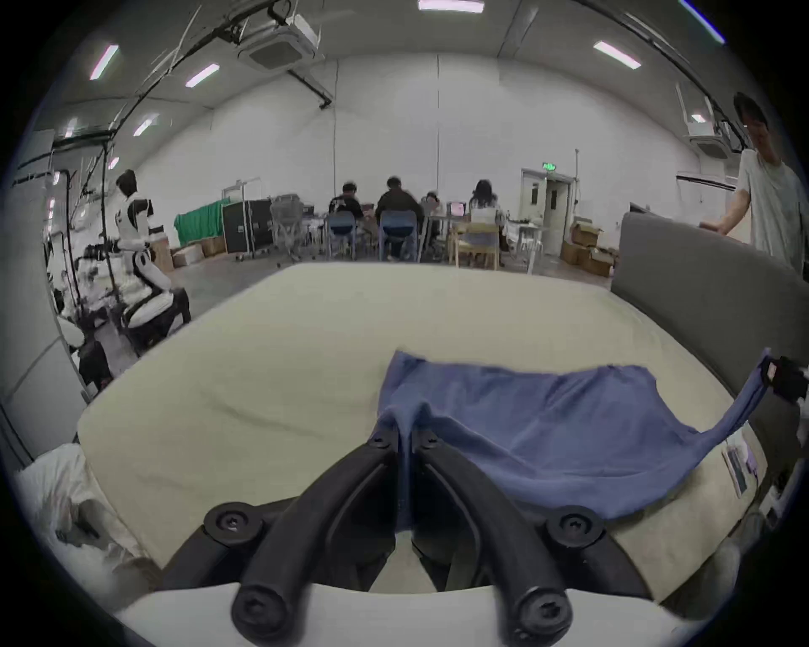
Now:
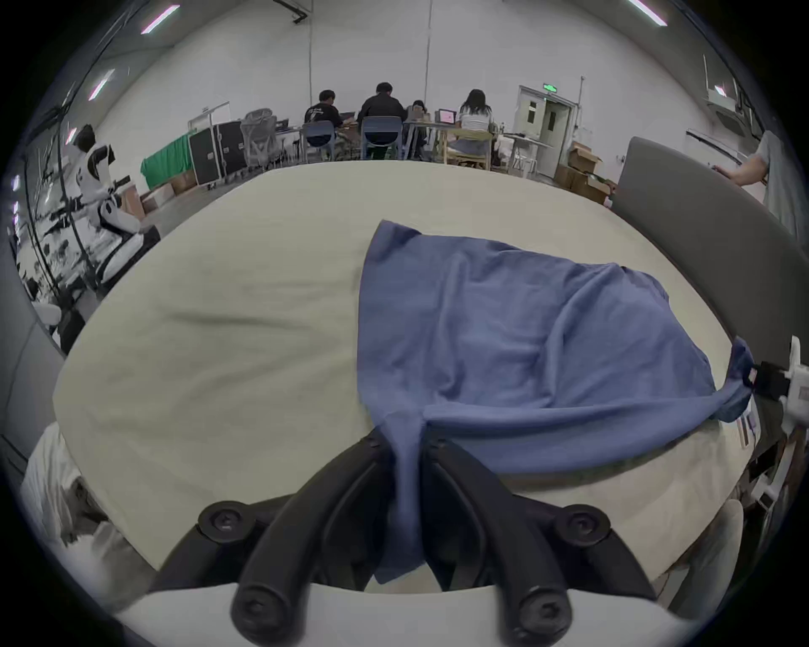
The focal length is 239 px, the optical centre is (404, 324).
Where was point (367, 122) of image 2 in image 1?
[385, 216]
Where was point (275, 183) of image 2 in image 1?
[303, 282]
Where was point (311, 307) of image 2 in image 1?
[340, 424]
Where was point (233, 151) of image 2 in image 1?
[262, 227]
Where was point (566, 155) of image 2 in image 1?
[570, 232]
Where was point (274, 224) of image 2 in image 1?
[305, 335]
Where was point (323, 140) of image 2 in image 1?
[345, 229]
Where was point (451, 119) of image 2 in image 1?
[462, 211]
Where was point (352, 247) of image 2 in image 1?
[372, 370]
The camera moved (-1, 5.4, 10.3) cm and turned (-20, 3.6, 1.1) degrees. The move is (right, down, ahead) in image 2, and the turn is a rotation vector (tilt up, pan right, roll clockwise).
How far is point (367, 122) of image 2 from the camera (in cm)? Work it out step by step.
Same point in image 1: (385, 216)
Lens distortion: too large to triangulate
Depth by eye ≈ 201.6 cm
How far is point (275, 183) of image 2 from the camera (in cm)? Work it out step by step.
Same point in image 1: (303, 282)
Lens distortion: too large to triangulate
Depth by eye ≈ 78.5 cm
